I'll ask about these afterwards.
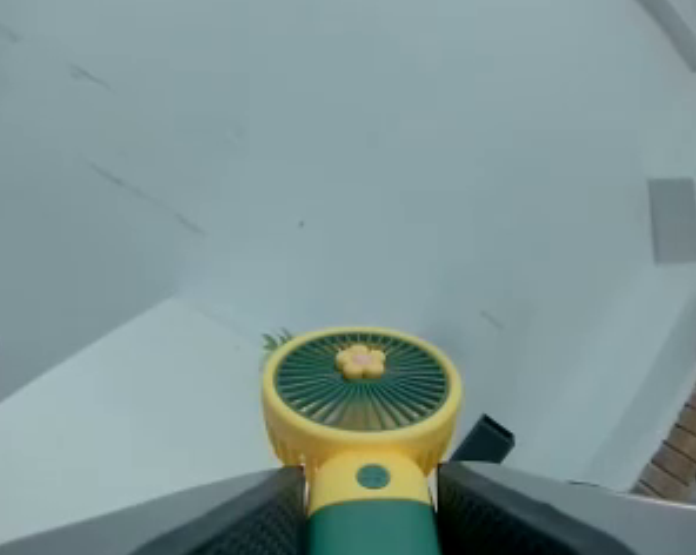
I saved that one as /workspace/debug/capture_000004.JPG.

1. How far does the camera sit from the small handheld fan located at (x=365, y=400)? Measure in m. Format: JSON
{"value_m": 0.112}
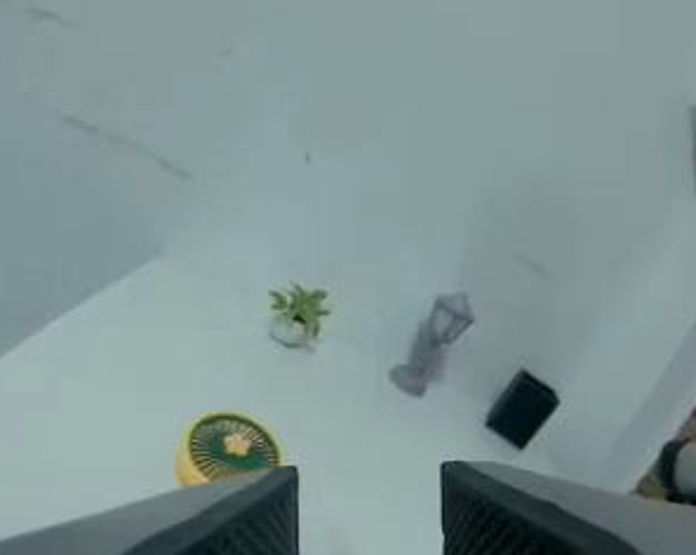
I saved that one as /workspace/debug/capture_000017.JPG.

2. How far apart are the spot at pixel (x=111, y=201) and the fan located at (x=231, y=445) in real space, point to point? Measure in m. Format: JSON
{"value_m": 0.508}
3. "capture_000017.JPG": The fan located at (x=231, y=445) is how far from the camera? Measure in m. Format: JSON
{"value_m": 0.227}
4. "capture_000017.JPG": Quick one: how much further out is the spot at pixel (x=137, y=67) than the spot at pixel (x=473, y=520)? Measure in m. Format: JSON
{"value_m": 0.418}
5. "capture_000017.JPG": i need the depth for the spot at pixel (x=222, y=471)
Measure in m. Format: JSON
{"value_m": 0.205}
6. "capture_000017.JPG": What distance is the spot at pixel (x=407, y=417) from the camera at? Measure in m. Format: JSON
{"value_m": 0.494}
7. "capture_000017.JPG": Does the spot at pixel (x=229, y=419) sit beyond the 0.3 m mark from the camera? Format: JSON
{"value": false}
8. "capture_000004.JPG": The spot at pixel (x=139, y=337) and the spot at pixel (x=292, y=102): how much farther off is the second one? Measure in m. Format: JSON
{"value_m": 0.182}
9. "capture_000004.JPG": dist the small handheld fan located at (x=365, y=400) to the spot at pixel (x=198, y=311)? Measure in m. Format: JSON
{"value_m": 0.630}
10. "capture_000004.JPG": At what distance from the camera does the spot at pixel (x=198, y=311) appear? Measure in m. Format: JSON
{"value_m": 0.666}
